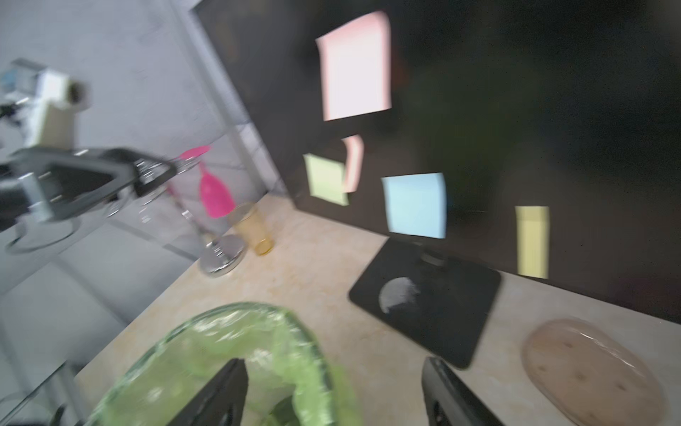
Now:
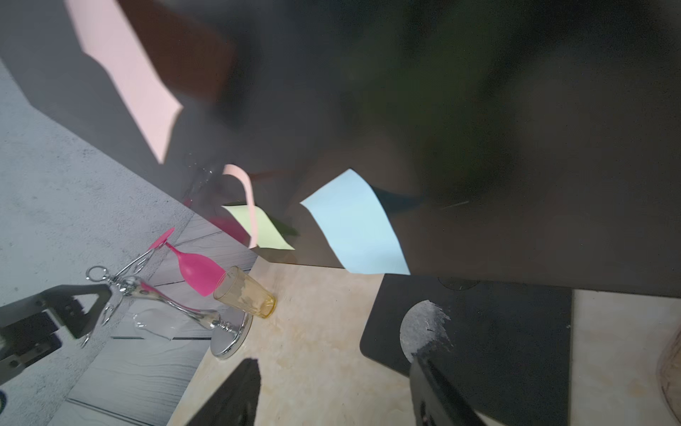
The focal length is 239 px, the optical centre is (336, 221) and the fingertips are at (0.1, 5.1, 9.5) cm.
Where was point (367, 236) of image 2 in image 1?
[421, 210]
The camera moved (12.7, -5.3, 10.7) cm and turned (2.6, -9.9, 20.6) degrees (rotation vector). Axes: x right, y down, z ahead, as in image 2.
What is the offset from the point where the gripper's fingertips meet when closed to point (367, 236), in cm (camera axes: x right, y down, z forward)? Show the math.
In image 1: (421, 210)
Lens distortion: small
With the camera's turn undone = (421, 210) rotated by (-2.6, 9.9, -20.6) degrees = (461, 181)
Shift in x = 461 - 367 = 94 px
Pixels from centre = 461 - 336 = 125 px
Depth = (focal length × move right - pixels from centre × move ahead) / shift = (239 × 12.7 - 125 × 10.7) / 94 = (3035.3 - 1337.5) / 94 = 1697.8 / 94 = 18.1 cm
Right of the camera = (x - centre x) × depth / focal length = (367 - 336) × 18.1 / 239 = 2.3 cm
Down from the camera = (y - centre y) × depth / focal length = (236 - 221) × 18.1 / 239 = 1.1 cm
Offset = (right, down, depth) - fingertips = (2.3, 1.1, 18.1) - (0.1, 5.1, 9.5) = (2.2, -4.0, 8.6) cm
Between the fingers? no
